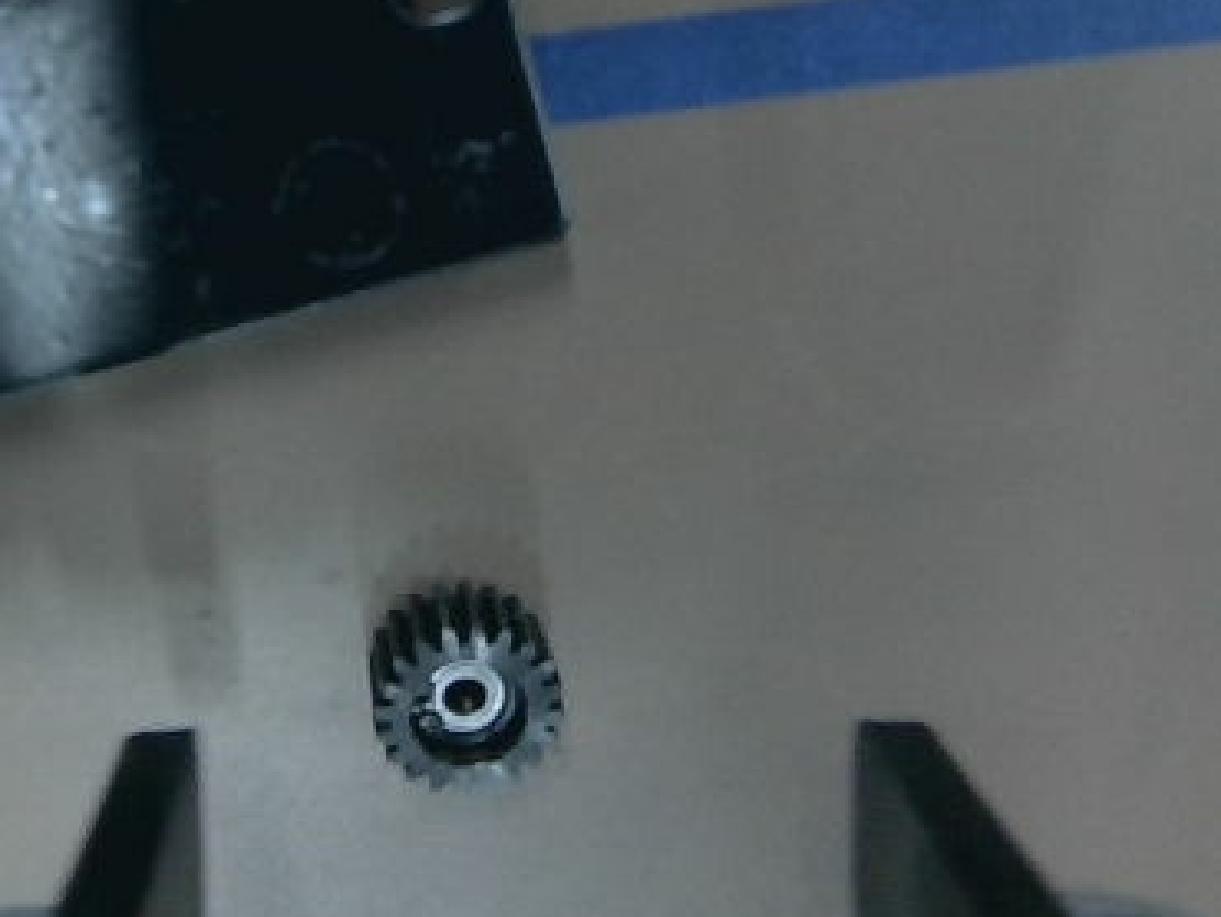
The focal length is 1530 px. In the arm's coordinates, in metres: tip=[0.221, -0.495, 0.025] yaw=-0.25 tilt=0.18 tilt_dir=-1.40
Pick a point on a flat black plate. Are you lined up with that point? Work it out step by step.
Flat black plate: pixel (97, 225)
Where the gripper would land: (487, 648)
Gap right in the picture ≈ -0.044 m
Gap up in the picture ≈ 0.058 m
Picture right, in the arm's axes = (cos(yaw), sin(yaw)) = (cos(-0.25), sin(-0.25)) = (0.969, -0.247)
Picture up, in the arm's axes = (-sin(yaw), cos(yaw)) = (0.247, 0.969)
Move = gap right × picture right + gap up × picture up = -0.044 × (0.969, -0.247) + 0.058 × (0.247, 0.969) = (-0.028, 0.067) m
Target = tip + move = (0.221, -0.495) + (-0.028, 0.067) = (0.193, -0.428) m
Distance to move = √((-0.028)² + 0.067²) = 0.073 m
Lined up (within 0.02 m)? 0.073 ≥ 0.02, so no
